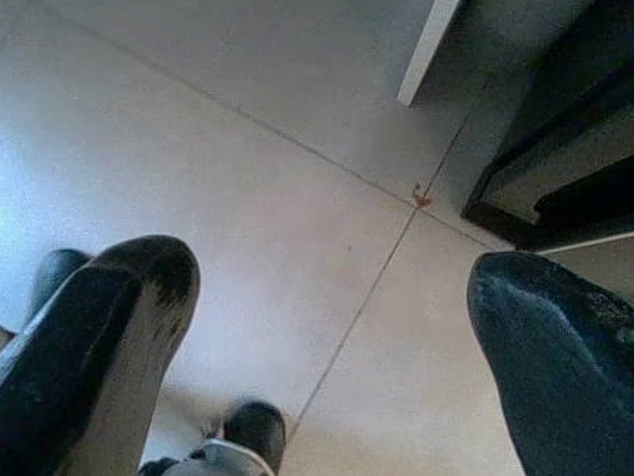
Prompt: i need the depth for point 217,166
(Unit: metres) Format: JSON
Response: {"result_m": 0.632}

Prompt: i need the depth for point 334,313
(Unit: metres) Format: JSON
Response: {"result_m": 0.632}

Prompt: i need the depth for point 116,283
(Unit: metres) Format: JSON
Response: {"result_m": 0.072}

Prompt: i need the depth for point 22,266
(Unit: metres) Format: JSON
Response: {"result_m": 0.623}

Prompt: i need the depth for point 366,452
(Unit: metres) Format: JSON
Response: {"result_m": 0.623}

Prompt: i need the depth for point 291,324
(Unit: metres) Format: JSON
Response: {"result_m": 0.629}

